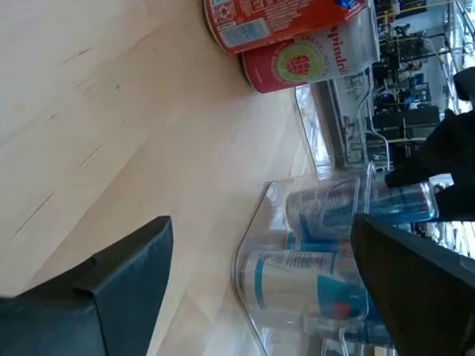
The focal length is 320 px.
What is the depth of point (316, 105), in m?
0.585
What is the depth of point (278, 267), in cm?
26.6
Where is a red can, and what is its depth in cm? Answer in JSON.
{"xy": [332, 53], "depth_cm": 27.8}
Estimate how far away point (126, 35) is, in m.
0.191
